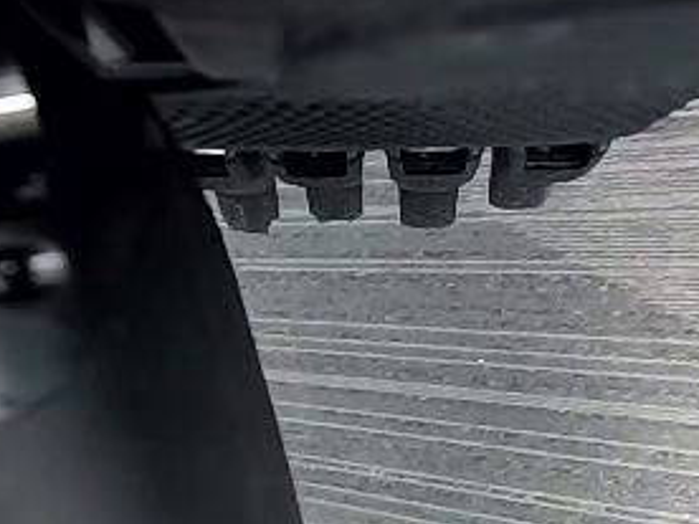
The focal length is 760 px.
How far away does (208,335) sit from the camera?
6.2cm

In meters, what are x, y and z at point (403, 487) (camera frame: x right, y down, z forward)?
(0.050, 0.217, 0.708)

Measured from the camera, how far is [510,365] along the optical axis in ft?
2.139

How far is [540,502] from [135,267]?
0.645 meters

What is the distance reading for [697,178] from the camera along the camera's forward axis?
576 mm

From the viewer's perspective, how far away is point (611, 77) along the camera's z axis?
0.207 feet

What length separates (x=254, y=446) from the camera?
6.7cm

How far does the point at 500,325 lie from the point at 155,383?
62.2cm

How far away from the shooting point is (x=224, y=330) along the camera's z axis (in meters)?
0.065

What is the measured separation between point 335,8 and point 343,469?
72.7cm

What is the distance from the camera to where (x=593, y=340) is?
2.017 feet

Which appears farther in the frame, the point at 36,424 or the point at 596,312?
the point at 596,312

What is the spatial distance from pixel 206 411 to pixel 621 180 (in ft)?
1.952

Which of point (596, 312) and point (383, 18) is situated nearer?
point (383, 18)

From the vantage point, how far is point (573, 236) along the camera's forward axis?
24.60 inches

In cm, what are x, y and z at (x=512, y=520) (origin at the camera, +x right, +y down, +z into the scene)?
(14.4, 23.0, 65.0)

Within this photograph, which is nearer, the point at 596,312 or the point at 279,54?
the point at 279,54

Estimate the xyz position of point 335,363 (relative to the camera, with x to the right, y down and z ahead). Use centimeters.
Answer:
(-1.6, 10.2, 74.8)

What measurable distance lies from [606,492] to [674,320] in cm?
15.3

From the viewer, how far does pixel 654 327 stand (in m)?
0.591
